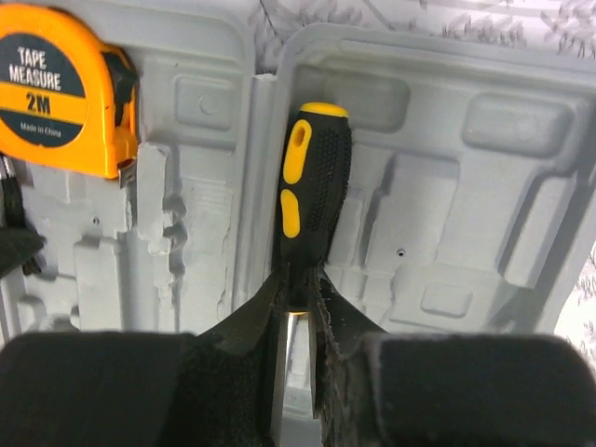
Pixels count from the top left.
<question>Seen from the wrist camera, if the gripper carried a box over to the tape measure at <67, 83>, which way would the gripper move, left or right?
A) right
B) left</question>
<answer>B</answer>
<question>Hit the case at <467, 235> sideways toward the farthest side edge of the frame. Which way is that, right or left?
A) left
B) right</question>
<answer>A</answer>
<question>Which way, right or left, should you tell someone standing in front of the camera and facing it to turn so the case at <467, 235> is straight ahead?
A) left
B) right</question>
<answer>A</answer>
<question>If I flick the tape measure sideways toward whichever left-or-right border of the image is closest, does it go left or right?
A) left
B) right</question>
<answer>A</answer>
